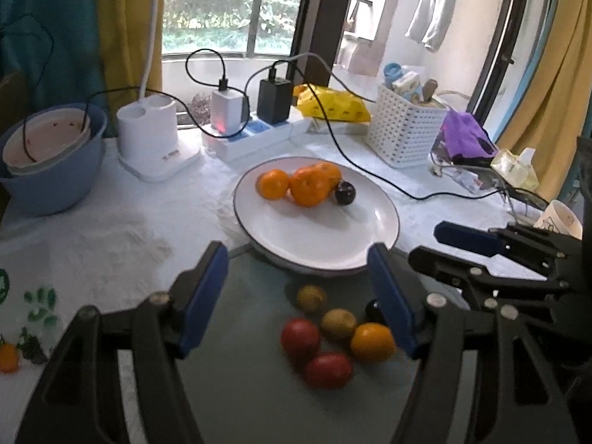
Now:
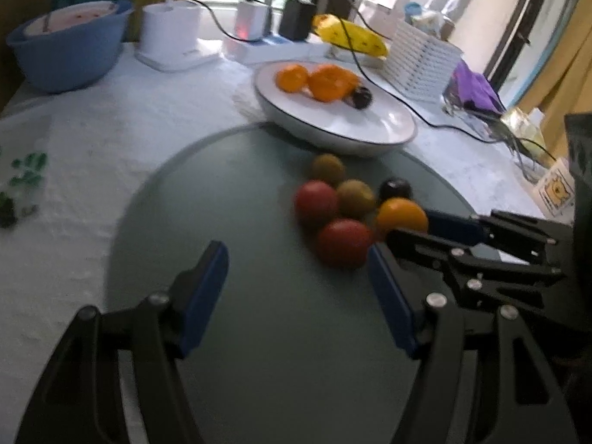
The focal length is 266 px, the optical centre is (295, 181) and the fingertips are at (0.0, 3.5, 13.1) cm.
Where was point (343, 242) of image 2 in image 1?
[325, 376]
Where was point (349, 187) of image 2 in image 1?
[332, 319]
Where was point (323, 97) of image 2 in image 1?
[305, 203]
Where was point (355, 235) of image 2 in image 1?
[337, 366]
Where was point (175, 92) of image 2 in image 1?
[160, 212]
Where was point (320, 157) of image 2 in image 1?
[302, 290]
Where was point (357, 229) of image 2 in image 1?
[339, 362]
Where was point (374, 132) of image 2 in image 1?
[358, 239]
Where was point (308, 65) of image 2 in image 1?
[287, 165]
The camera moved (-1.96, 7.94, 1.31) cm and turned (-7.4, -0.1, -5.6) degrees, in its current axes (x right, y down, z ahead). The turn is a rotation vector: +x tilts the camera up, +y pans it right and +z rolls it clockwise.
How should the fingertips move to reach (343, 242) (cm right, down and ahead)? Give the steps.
Match in image 1: (325, 376)
Lens distortion: too large to triangulate
Estimated depth ≈ 14.5 cm
Right of the camera = (x − centre x) × depth ÷ focal length = (343 − 295) × 14.5 ÷ 266 = 2.6 cm
Down from the camera = (y − centre y) × depth ÷ focal length = (242 − 181) × 14.5 ÷ 266 = 3.3 cm
Offset = (right, down, depth) − fingertips = (2.6, 3.3, 14.5) − (0.0, 3.5, 13.1) = (2.6, -0.2, 1.4) cm
Between the fingers? maybe
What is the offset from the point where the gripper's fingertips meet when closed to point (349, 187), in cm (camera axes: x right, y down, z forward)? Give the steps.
Match in image 1: (332, 319)
Lens distortion: too large to triangulate
Estimated depth ≈ 18.1 cm
Right of the camera = (x − centre x) × depth ÷ focal length = (349 − 295) × 18.1 ÷ 266 = 3.7 cm
Down from the camera = (y − centre y) × depth ÷ focal length = (187 − 181) × 18.1 ÷ 266 = 0.4 cm
Offset = (right, down, depth) − fingertips = (3.7, 0.4, 18.1) − (0.0, 3.5, 13.1) = (3.7, -3.1, 5.0) cm
Between the fingers? no
